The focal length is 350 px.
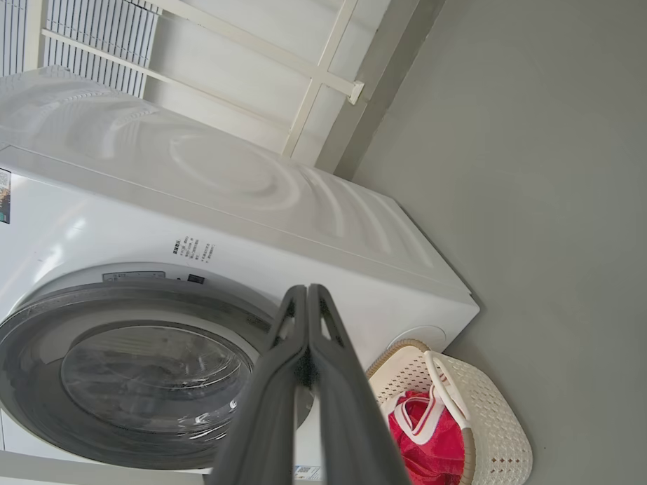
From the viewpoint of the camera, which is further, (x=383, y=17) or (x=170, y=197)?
(x=383, y=17)

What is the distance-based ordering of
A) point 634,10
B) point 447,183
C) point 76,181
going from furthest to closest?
point 447,183, point 634,10, point 76,181

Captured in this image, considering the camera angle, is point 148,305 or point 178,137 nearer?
point 148,305

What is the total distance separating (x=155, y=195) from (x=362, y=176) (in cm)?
88.8

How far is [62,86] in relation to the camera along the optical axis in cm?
60.8

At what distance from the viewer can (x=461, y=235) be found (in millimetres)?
697

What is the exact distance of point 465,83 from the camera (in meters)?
0.830

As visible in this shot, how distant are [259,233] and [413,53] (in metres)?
0.940

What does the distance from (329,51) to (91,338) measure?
1.136 metres

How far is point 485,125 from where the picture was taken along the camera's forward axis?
2.393 ft

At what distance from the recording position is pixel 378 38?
123.2 cm

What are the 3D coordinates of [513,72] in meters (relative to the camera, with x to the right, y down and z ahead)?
(0.357, -0.320, 0.698)

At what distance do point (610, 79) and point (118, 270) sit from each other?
71.0 centimetres

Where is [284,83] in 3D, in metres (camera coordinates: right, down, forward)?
(-0.144, -0.568, 1.279)

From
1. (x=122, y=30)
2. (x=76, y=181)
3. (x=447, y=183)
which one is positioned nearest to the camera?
(x=76, y=181)

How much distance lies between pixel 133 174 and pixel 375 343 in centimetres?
43.8

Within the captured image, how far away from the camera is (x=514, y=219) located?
59.4 centimetres

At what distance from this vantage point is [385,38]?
117.3cm

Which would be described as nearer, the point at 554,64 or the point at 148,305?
the point at 148,305

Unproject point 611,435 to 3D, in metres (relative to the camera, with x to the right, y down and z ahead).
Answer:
(0.318, 0.213, 0.378)

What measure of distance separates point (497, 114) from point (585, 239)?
1.085ft

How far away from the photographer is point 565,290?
481 millimetres

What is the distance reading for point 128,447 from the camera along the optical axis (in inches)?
23.12
